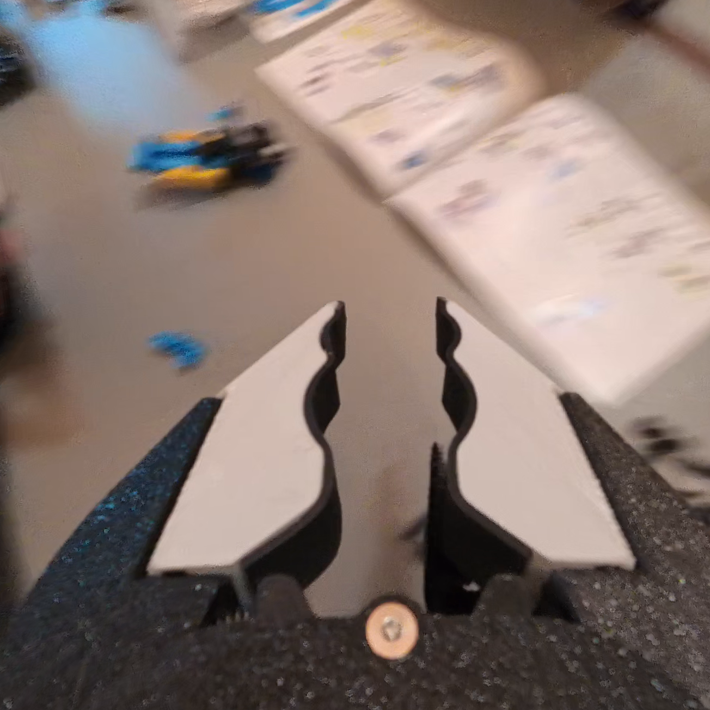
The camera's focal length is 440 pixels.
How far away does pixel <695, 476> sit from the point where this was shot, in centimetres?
18.8 centimeters
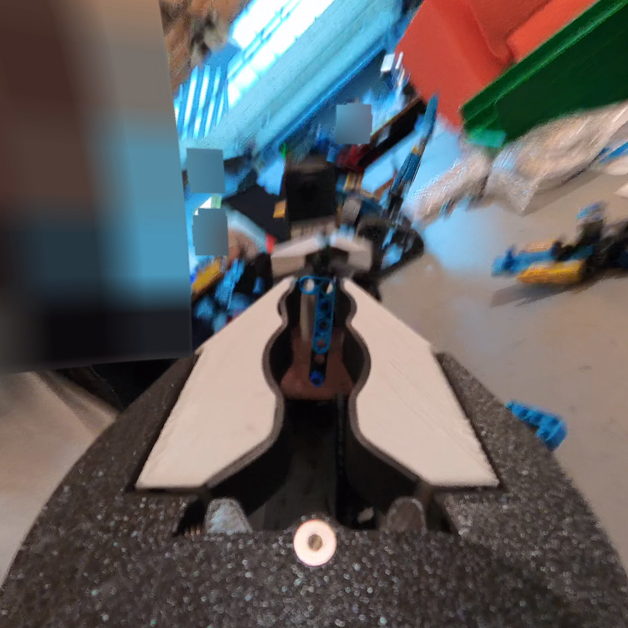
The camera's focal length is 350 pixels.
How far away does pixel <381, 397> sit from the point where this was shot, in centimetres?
8.0 centimeters
